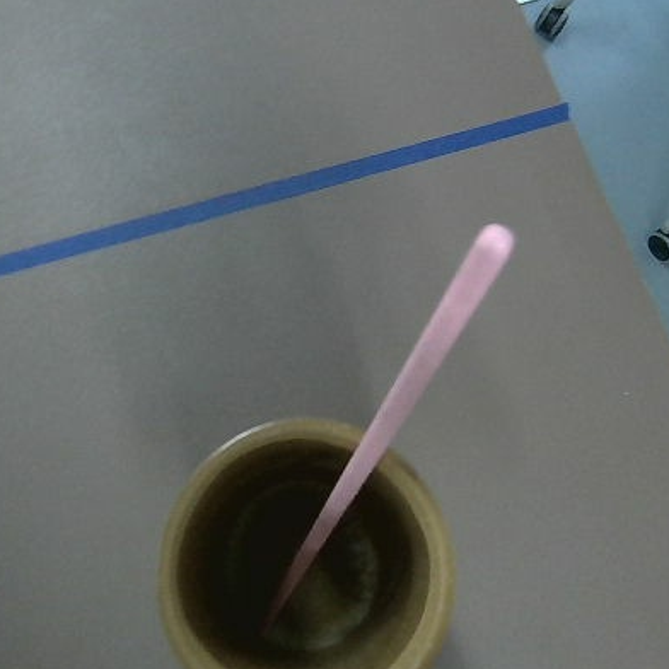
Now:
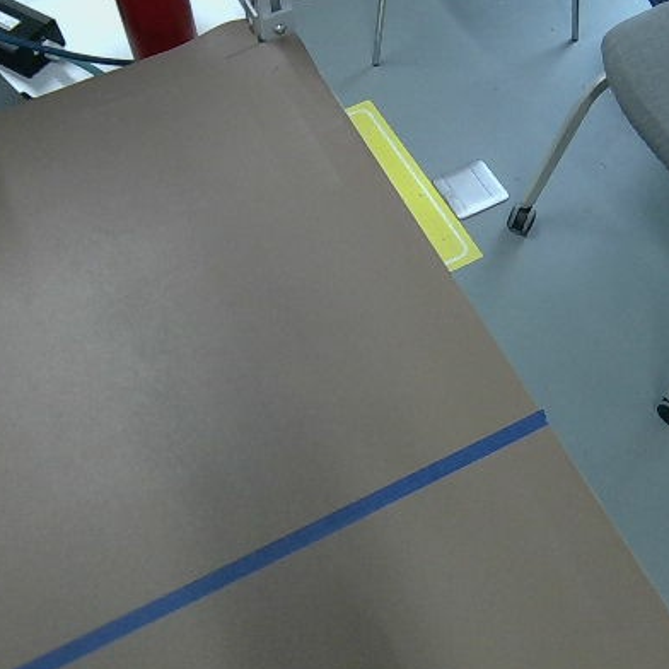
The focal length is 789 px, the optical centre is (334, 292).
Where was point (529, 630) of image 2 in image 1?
[505, 324]
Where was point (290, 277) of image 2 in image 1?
out of view
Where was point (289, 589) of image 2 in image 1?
[244, 243]
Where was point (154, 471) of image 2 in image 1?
[107, 98]
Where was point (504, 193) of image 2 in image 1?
out of view
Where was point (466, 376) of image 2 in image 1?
[485, 55]
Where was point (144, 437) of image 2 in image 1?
[100, 60]
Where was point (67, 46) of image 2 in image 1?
out of view
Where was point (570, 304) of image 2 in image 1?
[583, 121]
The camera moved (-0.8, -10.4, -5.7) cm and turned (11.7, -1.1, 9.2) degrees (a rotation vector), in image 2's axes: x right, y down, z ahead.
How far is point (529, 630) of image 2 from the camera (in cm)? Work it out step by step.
Same point in image 1: (505, 324)
Lens distortion: small
Corrected for the turn = (505, 324) rotated by (-11.7, 1.1, -9.2) degrees = (542, 458)
Shift in y = 458 - 630 = -172 px
Pixels from centre = 458 - 292 = 166 px
Depth = (focal length * move down - pixels from centre * move ahead) / shift = (789 * (-10.4) - 166 * (-5.7)) / (-172) = (-8205.6 - (-946.2)) / (-172) = -7259.4 / (-172) = 42.2 cm
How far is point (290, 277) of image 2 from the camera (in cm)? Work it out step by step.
Same point in image 1: out of view, so can't triangulate
Estimated depth: about 53.8 cm
